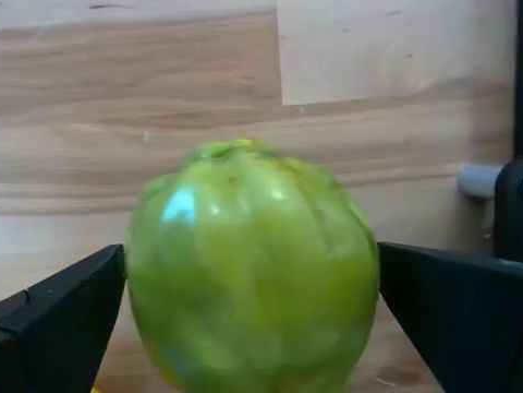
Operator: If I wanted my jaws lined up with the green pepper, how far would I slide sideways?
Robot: Left 0.3 cm
